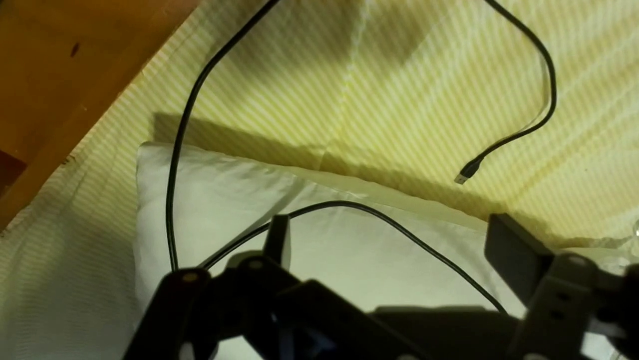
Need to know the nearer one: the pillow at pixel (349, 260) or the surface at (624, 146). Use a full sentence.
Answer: Of the pillow at pixel (349, 260) and the surface at (624, 146), the camera is closer to the pillow at pixel (349, 260).
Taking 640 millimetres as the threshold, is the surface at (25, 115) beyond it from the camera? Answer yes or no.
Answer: no
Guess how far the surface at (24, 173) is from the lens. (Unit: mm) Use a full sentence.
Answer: Measured from the camera, the surface at (24, 173) is 361 millimetres away.
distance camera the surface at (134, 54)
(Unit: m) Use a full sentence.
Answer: The surface at (134, 54) lies at roughly 0.306 metres from the camera.
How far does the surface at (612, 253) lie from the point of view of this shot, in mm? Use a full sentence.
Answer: Seen from the camera, the surface at (612, 253) lies at a depth of 507 millimetres.
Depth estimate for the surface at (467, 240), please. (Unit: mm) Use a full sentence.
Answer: The z-distance from the camera to the surface at (467, 240) is 349 millimetres.
